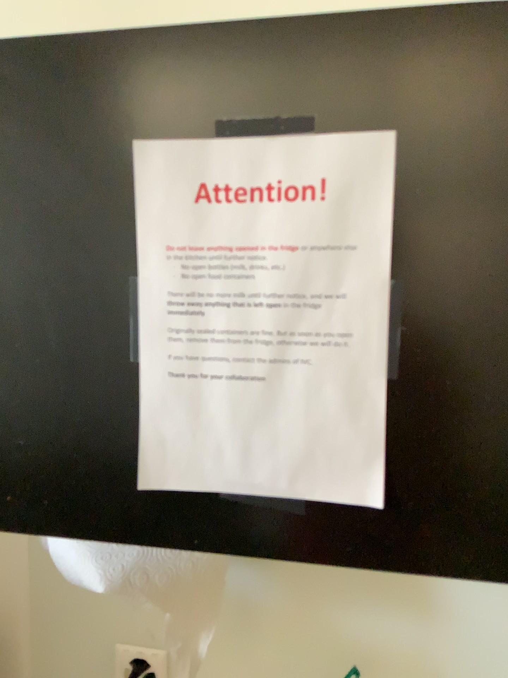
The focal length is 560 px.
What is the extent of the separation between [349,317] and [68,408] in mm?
264

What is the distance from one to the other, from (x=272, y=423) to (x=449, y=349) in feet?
0.51

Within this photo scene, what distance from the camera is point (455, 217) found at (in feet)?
1.39

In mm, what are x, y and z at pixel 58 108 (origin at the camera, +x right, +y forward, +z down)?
(-167, 477, -191)

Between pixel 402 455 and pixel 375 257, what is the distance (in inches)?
6.4

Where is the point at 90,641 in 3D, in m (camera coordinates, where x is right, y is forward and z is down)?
(-0.27, 0.92, 0.51)

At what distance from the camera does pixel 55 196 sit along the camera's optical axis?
486 mm

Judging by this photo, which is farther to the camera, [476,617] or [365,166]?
[476,617]

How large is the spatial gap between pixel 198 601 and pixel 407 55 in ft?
2.13

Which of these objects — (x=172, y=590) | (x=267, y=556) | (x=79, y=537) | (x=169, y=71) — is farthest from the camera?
(x=172, y=590)

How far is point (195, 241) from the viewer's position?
47 cm

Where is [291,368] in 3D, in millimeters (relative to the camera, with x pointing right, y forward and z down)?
(32, 462, 30)

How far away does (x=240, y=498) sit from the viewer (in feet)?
1.59

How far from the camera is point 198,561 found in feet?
2.32

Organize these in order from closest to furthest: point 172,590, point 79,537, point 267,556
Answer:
point 267,556, point 79,537, point 172,590

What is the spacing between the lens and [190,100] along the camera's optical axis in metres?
0.46

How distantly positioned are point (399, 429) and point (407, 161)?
0.21 meters

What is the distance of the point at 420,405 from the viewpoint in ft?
1.46

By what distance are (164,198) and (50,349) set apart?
0.56ft

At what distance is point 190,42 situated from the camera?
45cm

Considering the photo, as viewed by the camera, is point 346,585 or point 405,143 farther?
point 346,585

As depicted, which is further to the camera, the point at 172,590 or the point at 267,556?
the point at 172,590

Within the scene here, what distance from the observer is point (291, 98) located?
0.44 metres
